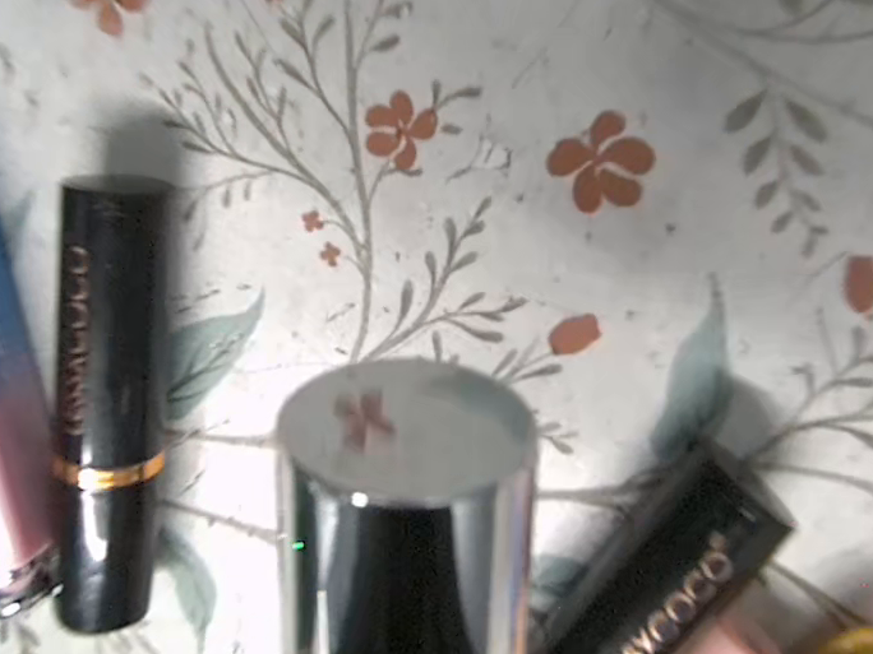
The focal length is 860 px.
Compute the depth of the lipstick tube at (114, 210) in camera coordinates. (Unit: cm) 13.8 cm
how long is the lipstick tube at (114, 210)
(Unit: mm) 76 mm
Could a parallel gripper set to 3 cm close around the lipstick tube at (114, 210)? yes
